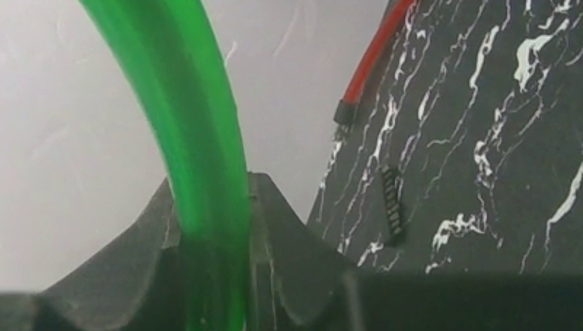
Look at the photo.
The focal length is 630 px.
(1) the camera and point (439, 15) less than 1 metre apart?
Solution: Yes
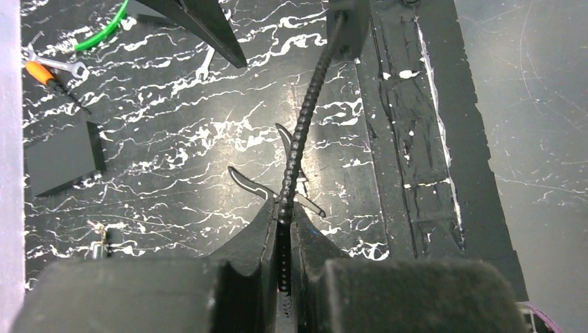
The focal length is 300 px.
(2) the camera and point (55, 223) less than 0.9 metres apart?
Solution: Yes
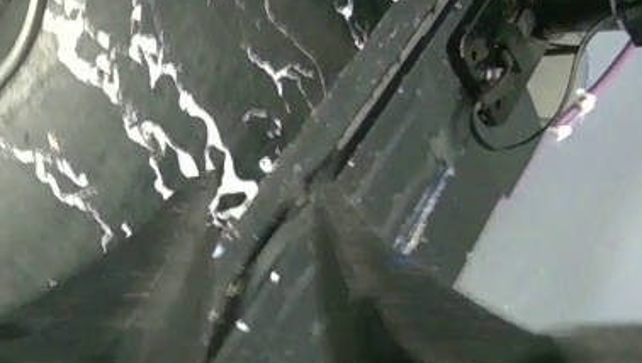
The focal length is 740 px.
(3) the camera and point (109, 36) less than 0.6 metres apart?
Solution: Yes
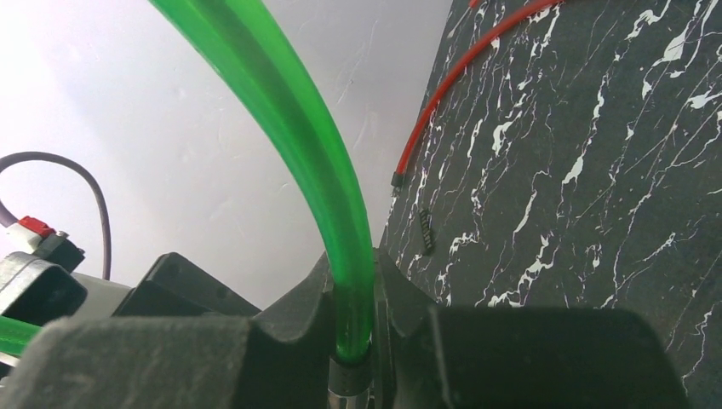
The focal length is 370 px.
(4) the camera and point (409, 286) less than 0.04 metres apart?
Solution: No
